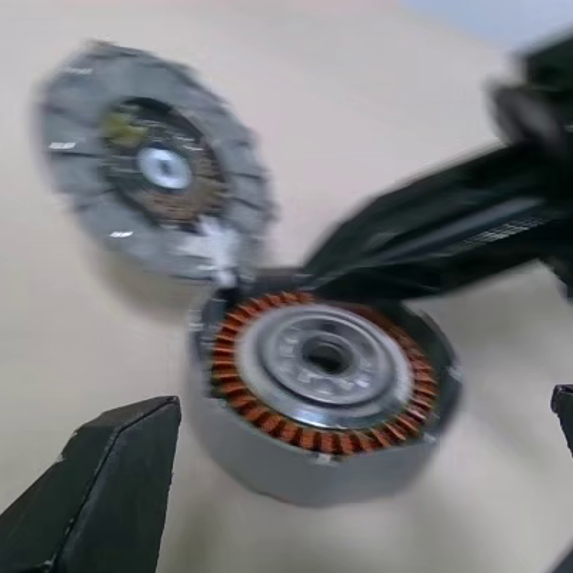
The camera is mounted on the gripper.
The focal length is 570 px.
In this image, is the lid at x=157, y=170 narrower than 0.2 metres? Yes.
